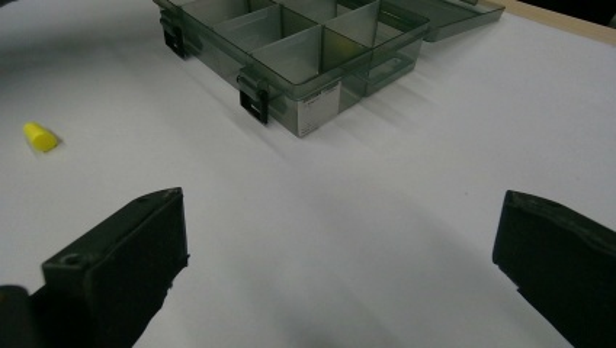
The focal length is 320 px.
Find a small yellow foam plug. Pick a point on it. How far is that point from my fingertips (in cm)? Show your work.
Where the fingertips would meet: at (332, 192), depth ≈ 11.2 cm
Small yellow foam plug: at (41, 138), depth ≈ 20.2 cm
Forward = object depth - fingertip depth = 20.2 - 11.2 = 9.0 cm
Right of the fingertips ≈ -18.0 cm
Down from the fingertips ≈ -2.9 cm
Distance = sqrt(forward^2 + right^2 + down^2) = sqrt(9.0^2 + (-18.0)^2 + (-2.9)^2) = 20.3 cm
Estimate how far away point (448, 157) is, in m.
0.20
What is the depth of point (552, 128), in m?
0.21
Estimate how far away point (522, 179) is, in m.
0.19
